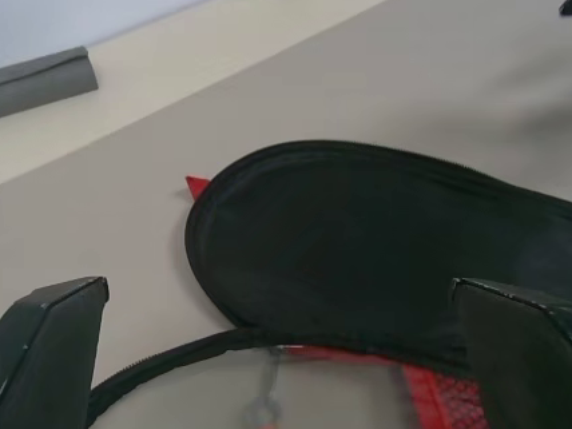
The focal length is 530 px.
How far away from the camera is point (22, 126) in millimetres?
501

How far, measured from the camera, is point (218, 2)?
0.739 m

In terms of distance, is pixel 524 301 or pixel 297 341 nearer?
pixel 524 301

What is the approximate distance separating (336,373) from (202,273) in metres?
0.094

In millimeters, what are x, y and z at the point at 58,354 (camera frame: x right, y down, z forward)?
(-33, 21, 72)

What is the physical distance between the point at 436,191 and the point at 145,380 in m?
0.211

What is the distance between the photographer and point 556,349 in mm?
74

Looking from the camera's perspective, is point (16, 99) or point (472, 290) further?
point (16, 99)

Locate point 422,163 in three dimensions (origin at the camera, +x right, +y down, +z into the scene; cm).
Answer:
(8.9, -3.3, 35.8)

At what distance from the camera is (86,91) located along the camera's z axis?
0.540m

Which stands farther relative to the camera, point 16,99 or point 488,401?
point 16,99

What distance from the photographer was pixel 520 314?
3.29 inches

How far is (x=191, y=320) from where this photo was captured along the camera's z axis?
27.7 cm

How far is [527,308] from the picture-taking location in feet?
0.268

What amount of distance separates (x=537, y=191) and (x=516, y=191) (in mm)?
12

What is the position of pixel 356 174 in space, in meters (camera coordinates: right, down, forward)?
(0.045, -0.026, 0.357)

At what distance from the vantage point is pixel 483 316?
0.096 metres

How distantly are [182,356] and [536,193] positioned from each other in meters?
0.230

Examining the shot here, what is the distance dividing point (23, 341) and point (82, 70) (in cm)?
52.3

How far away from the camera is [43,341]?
67 millimetres

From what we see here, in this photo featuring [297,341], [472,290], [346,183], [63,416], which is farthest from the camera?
[346,183]

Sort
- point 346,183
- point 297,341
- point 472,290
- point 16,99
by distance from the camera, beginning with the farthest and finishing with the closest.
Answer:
point 16,99 > point 346,183 > point 297,341 > point 472,290

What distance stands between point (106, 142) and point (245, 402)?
0.284 meters
